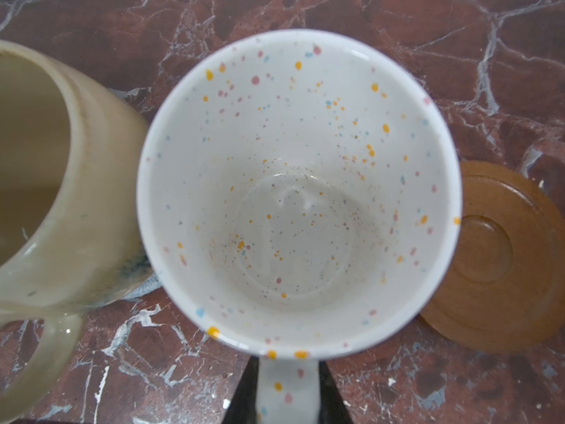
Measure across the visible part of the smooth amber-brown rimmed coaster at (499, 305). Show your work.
Physical span ≈ 10.4 cm
Edges: (485, 351), (531, 181)
Apparent span = √((531 - 485)² + (351 - 181)²) = 176 px
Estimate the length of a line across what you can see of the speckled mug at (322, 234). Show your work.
Physical span ≈ 8.9 cm
Edges: (213, 53), (385, 338)
Apparent span = √((385 - 213)² + (338 - 53)²) = 333 px
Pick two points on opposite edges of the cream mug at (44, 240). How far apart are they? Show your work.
Physical span ≈ 13.2 cm
Edges: (44, 55), (44, 393)
Apparent span = 393 - 55 = 338 px
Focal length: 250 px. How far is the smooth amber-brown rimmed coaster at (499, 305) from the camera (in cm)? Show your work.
Distance from the camera = focal length × physical span / apparent span = 250 × 10.4 / 176 = 14.8 cm
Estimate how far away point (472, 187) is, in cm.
16.1
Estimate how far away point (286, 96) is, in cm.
9.5
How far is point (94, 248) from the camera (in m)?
0.088
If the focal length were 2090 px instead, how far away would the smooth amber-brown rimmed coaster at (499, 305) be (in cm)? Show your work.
Distance from the camera = focal length × physical span / apparent span = 2090 × 10.4 / 176 = 123.5 cm
